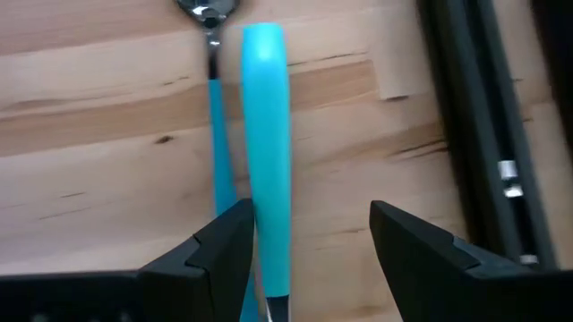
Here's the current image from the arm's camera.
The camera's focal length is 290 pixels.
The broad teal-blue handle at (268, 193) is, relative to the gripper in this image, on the left.
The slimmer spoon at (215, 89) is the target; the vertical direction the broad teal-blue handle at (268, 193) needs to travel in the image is up.
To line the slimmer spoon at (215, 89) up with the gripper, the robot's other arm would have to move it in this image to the right.
